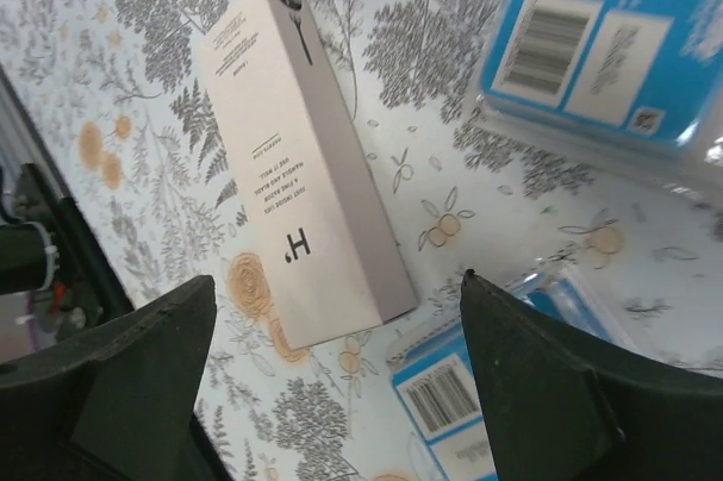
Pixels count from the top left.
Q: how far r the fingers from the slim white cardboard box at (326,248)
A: The slim white cardboard box at (326,248) is 0.053 meters away.
